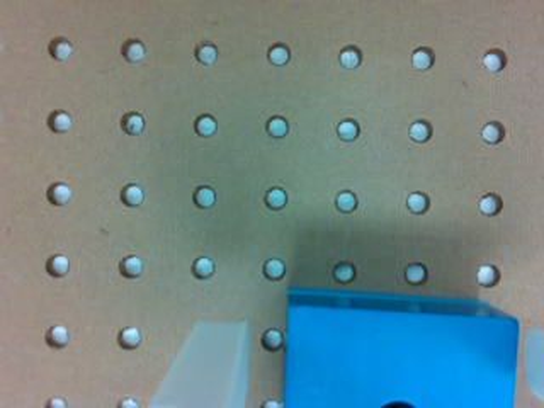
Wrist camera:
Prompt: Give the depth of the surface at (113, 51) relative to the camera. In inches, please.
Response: I'd say 7.0in.

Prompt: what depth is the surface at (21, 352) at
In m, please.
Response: I'd estimate 0.180m.

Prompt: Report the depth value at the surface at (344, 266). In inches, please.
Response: Its depth is about 7.1in.

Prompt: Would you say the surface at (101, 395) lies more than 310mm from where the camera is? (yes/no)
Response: no

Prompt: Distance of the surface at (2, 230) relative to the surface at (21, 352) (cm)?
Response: Around 4.2cm, point to point.

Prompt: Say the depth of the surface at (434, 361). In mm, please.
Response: 150mm.

